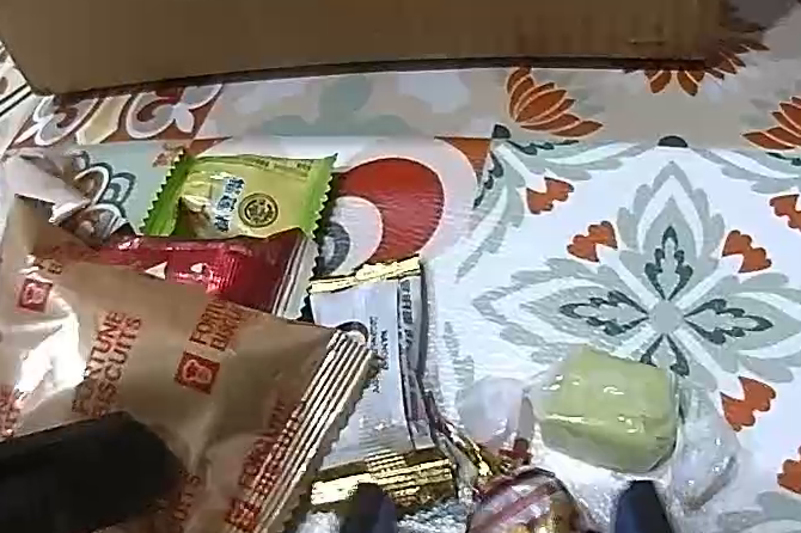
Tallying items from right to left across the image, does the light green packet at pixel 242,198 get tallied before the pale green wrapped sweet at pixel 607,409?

no

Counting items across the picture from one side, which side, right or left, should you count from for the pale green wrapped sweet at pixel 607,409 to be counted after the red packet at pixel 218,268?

left

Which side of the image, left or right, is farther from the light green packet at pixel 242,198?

right

